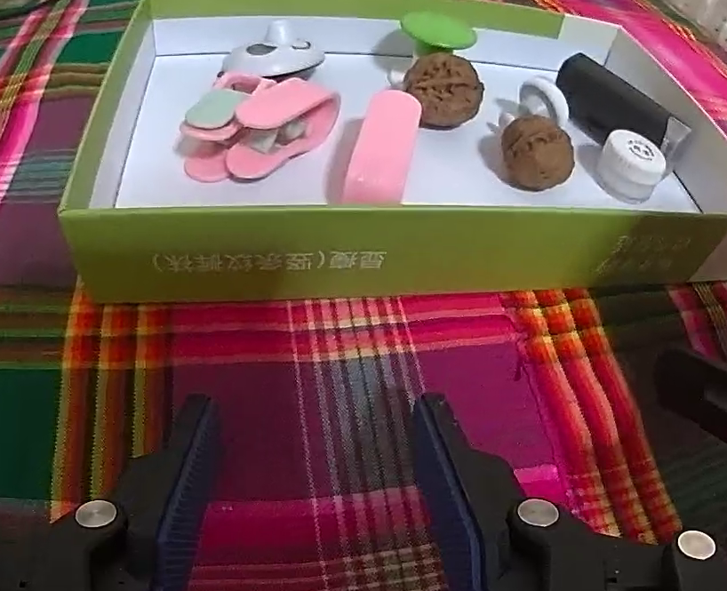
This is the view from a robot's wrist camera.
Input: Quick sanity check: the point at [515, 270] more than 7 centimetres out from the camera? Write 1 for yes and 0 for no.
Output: 1
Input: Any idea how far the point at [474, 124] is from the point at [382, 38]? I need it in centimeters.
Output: 6.2
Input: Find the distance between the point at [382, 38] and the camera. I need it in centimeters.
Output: 23.4
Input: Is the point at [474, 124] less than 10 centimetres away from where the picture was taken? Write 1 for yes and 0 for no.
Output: 0
